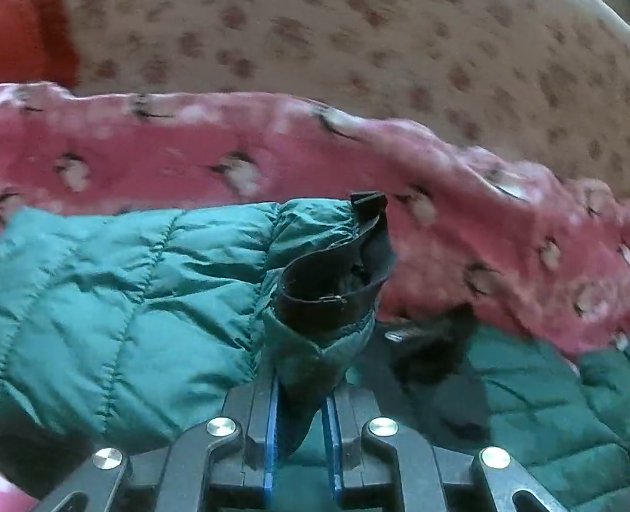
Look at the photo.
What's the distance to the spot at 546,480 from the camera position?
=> 21.2 cm
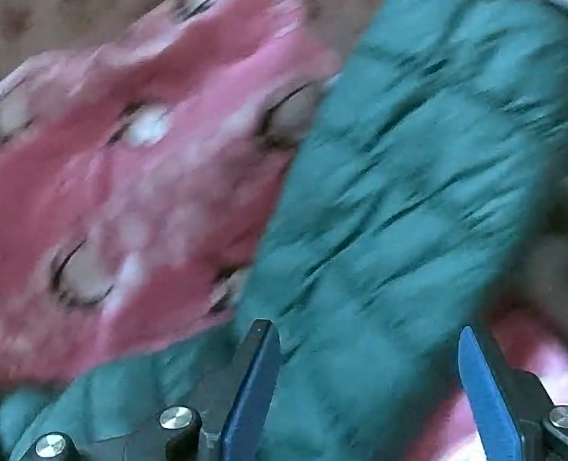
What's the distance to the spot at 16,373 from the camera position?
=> 30.6 cm
